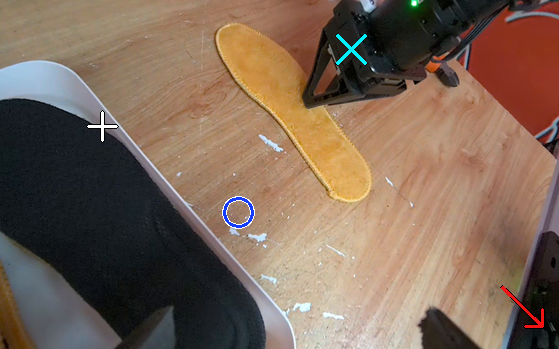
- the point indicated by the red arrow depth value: 28.9cm
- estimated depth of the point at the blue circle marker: 24.4cm
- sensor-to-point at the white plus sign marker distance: 21.4cm
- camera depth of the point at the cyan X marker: 24.2cm
